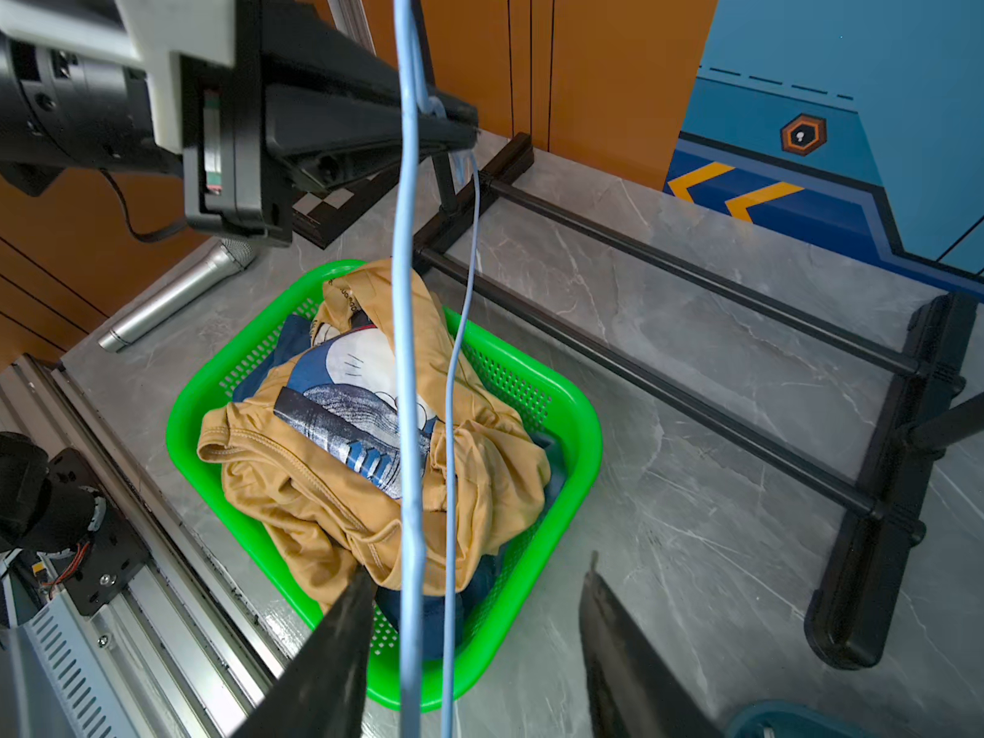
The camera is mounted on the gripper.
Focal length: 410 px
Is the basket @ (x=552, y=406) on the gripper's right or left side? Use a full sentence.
To line up with the basket @ (x=552, y=406), the gripper must shift right.
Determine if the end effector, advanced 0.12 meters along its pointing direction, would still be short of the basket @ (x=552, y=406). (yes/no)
yes
